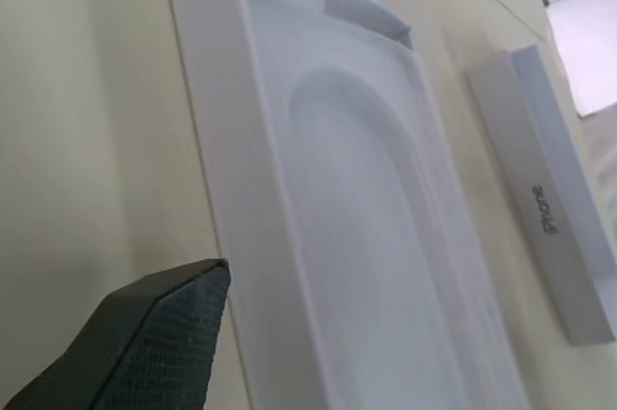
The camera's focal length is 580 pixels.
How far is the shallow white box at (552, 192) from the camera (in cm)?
36.5
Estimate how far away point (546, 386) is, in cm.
31.0
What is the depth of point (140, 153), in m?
0.122
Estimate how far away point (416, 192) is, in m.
0.224
